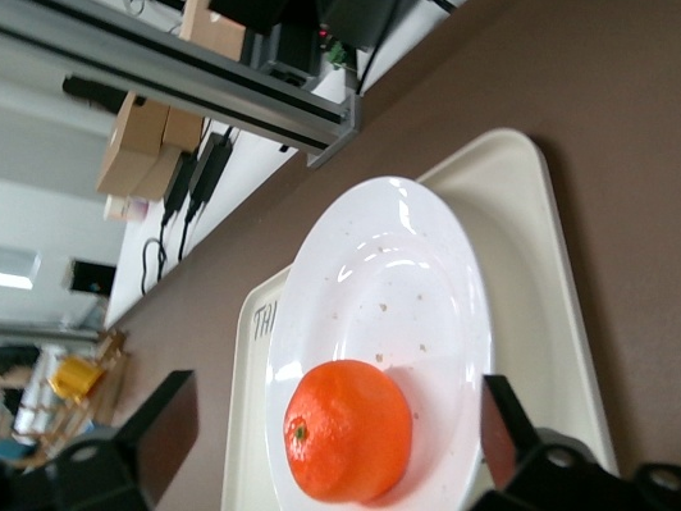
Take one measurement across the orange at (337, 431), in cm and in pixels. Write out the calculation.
True size ≈ 7.1 cm
Opposite edges: (284, 431), (411, 431)
Apparent size = 411 - 284 = 127 px
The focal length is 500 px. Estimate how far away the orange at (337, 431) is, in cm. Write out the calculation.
Distance from the camera = focal length × true size / apparent size = 500 × 7.1 / 127 = 28.0 cm
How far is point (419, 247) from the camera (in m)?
0.310
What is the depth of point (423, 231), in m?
0.300
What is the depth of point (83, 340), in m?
1.174
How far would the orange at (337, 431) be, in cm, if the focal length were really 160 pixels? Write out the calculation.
Distance from the camera = focal length × true size / apparent size = 160 × 7.1 / 127 = 8.9 cm
